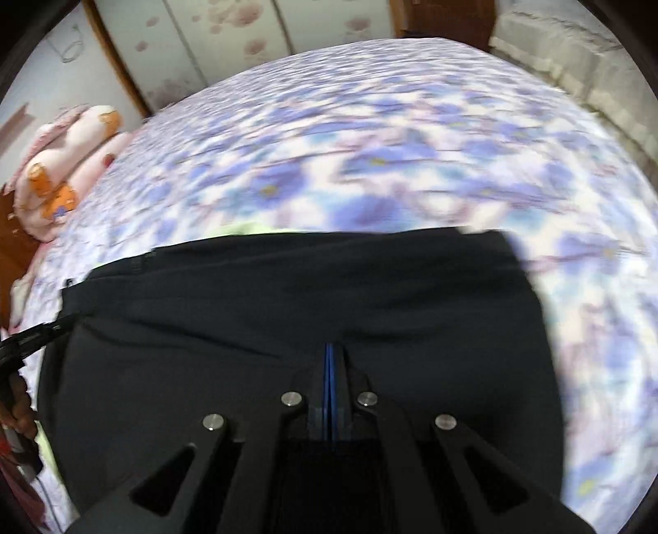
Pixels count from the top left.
> Give the depth of pixel (510,203) relative to the camera.
approx. 15.0 centimeters
> Give the depth of pixel (239,96) relative to the camera.
approx. 49.7 centimeters
> Give the depth of pixel (345,323) relative to the camera.
approx. 12.9 centimeters
> Give the depth of pixel (143,204) relative to the camera.
approx. 29.9 centimeters
> Give the depth of pixel (122,275) relative to the camera.
approx. 19.5 centimeters
